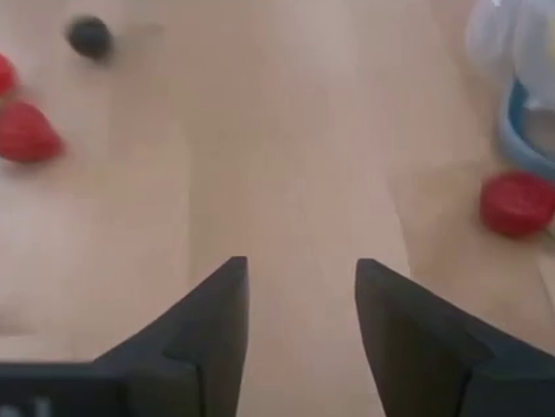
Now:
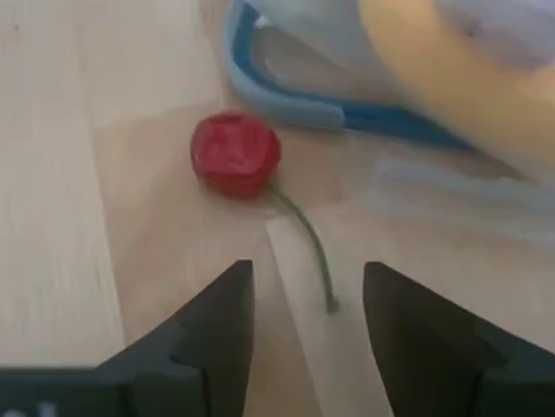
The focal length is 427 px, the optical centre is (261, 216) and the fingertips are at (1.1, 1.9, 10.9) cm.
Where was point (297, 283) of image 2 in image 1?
out of view
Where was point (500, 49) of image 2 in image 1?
out of view
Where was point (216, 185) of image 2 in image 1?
[501, 226]
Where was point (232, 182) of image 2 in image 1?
[517, 225]
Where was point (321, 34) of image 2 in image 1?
out of view
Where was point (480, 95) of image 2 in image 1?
out of view
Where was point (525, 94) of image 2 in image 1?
out of view
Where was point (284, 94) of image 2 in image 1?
out of view
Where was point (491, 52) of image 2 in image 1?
out of view
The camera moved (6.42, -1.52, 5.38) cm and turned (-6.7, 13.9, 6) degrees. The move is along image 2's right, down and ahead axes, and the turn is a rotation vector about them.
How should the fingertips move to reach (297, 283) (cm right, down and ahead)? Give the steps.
Match in image 1: out of view, so can't triangulate
Depth: about 12.6 cm
Right of the camera = (x - centre x) * depth / focal length = (297 - 261) * 12.6 / 427 = 1.1 cm
Down from the camera = (y - centre y) * depth / focal length = (283 - 216) * 12.6 / 427 = 2.0 cm
Offset = (right, down, depth) - fingertips = (1.1, 2.0, 12.6) - (1.1, 1.9, 10.9) = (0.0, 0.1, 1.7) cm
Between the fingers? no
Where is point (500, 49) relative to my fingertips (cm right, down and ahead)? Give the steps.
Match in image 1: out of view, so can't triangulate
Depth: about 10.2 cm
Right of the camera = (x - centre x) * depth / focal length = (500 - 261) * 10.2 / 427 = 5.7 cm
Down from the camera = (y - centre y) * depth / focal length = (49 - 216) * 10.2 / 427 = -4.0 cm
Offset = (right, down, depth) - fingertips = (5.7, -4.0, 10.2) - (1.1, 1.9, 10.9) = (4.6, -5.9, -0.7) cm
Between the fingers? no
